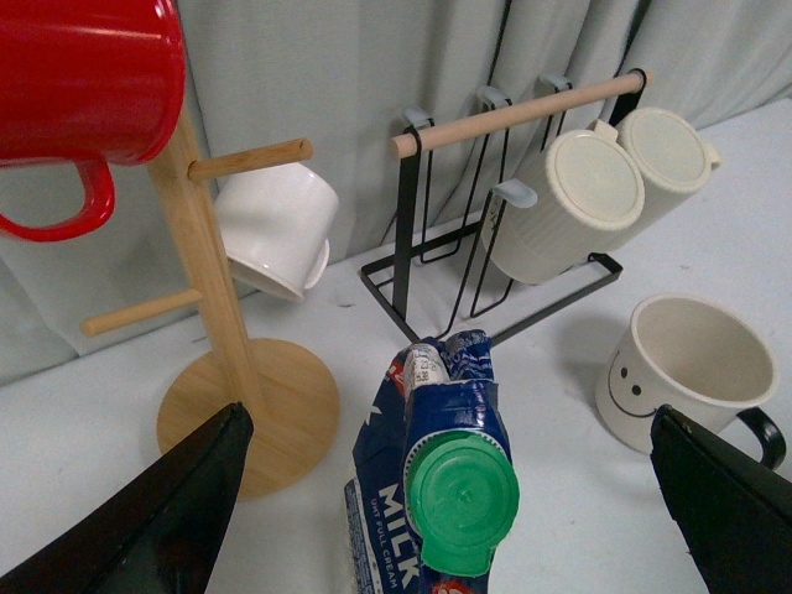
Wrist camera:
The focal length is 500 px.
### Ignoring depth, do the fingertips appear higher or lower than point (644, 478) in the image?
higher

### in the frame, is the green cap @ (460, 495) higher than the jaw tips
no

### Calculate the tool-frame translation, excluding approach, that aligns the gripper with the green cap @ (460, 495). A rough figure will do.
right: 1 centimeter, then down: 4 centimeters

